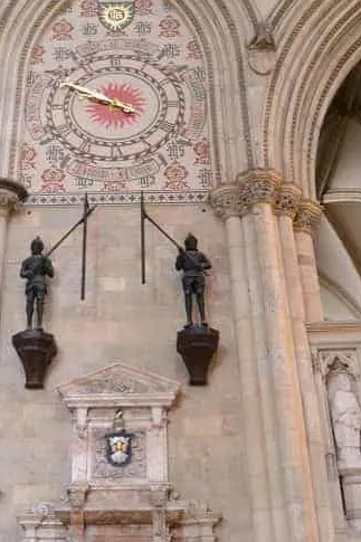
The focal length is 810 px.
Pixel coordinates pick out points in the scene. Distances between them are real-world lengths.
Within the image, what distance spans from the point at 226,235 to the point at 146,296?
1114mm

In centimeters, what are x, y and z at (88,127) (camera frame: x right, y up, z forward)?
(-111, 173, 958)

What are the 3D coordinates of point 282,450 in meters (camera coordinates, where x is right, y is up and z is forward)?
(0.92, -1.63, 7.58)

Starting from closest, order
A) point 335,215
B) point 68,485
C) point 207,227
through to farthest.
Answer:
point 68,485 → point 207,227 → point 335,215

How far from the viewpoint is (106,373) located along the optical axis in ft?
26.7

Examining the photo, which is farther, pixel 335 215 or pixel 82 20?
pixel 335 215

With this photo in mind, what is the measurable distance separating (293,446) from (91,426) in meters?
1.92

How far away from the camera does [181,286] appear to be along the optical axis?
866 centimetres

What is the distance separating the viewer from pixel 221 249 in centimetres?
886

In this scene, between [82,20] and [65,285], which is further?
[82,20]

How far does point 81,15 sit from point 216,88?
222cm

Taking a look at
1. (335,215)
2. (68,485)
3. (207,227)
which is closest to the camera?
(68,485)

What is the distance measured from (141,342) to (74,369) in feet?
2.42

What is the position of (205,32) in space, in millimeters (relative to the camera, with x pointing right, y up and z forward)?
(320, 3048, 10134)

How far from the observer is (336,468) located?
307 inches

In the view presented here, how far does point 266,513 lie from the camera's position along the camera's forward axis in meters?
7.48

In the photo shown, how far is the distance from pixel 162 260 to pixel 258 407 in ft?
6.32

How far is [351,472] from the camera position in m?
7.77

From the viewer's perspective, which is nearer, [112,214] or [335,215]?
[112,214]

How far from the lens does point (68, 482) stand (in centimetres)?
770

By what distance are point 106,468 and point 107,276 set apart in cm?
204

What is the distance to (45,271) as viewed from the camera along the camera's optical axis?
8.45 meters

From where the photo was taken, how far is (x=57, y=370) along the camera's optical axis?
822 cm
